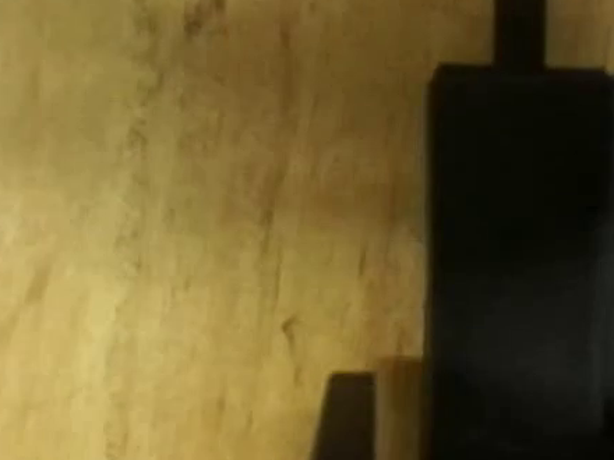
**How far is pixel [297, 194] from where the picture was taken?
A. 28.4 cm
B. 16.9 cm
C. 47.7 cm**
B

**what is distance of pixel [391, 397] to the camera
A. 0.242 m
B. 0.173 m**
B

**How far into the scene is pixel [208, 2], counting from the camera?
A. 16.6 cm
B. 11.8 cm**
A

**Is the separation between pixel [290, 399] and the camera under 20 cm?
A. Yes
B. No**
A

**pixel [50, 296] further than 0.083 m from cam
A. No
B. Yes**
B

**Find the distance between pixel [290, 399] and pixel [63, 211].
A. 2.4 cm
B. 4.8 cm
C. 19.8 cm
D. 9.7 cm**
B

